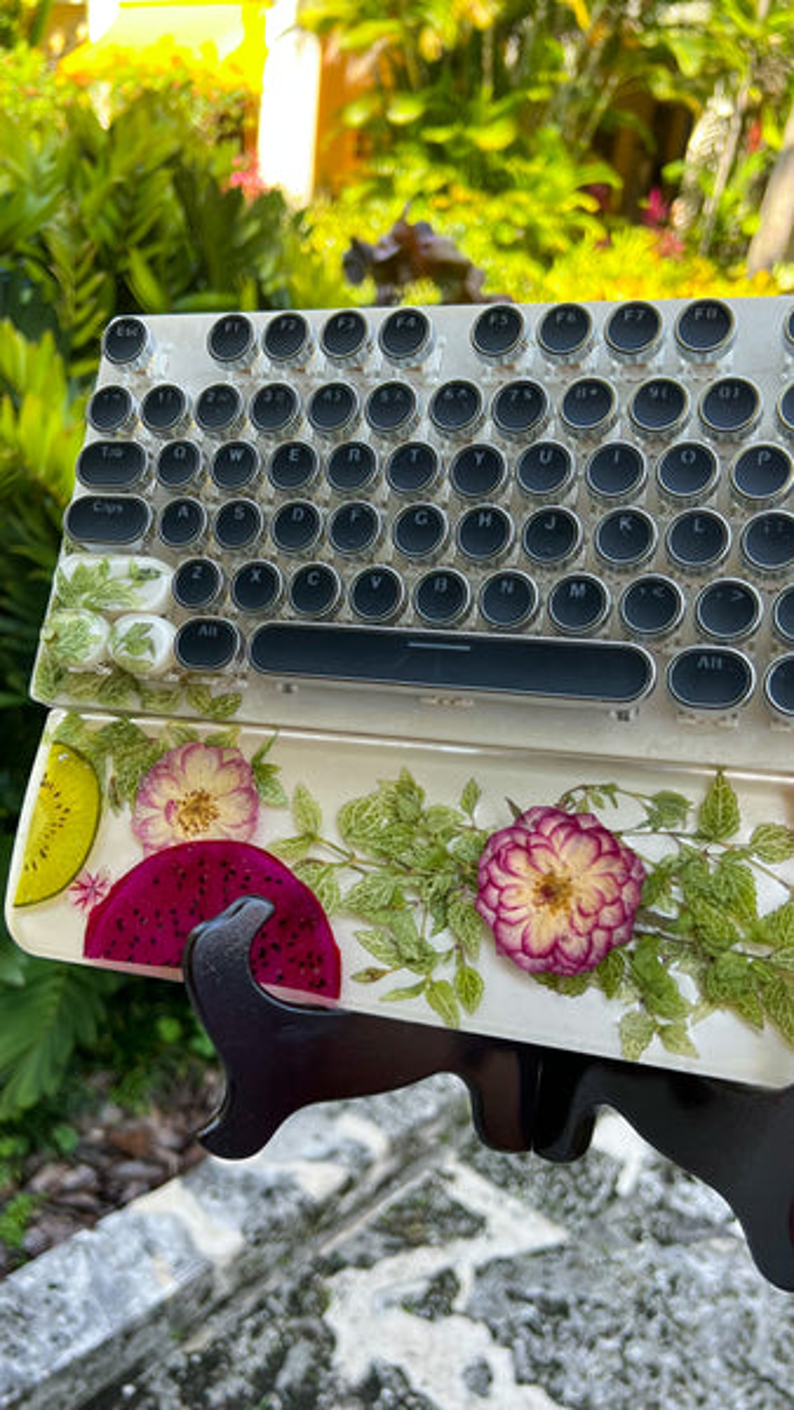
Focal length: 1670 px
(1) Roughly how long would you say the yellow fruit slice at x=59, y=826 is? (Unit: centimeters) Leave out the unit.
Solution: 5.2
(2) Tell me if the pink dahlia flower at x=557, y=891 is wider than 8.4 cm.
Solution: Nope
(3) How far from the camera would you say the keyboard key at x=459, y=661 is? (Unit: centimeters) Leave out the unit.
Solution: 49.6
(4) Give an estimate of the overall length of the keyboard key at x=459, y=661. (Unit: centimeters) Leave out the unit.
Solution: 11.9
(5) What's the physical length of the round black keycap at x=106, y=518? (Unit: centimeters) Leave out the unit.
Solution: 2.8
